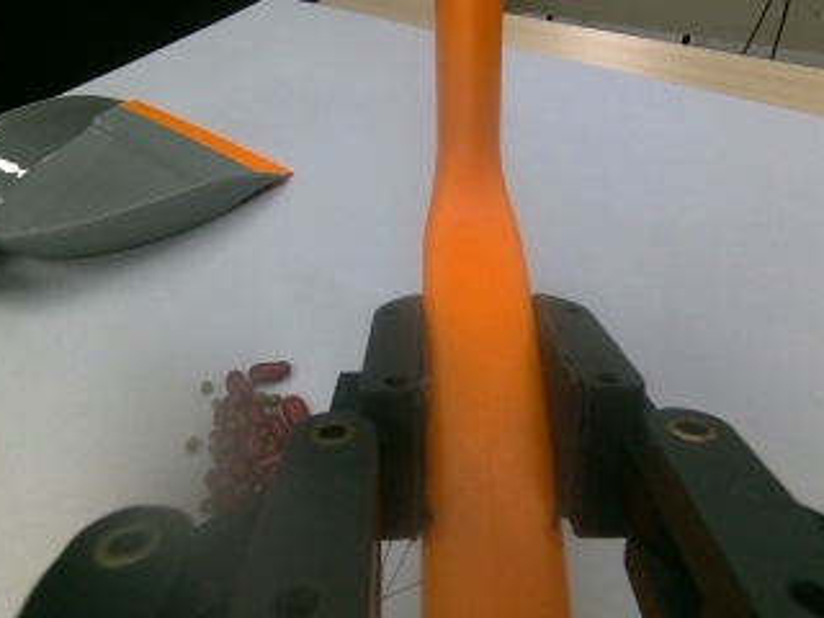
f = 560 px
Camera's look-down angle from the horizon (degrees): 47
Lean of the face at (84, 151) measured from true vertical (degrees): 88
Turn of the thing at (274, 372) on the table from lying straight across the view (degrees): 4
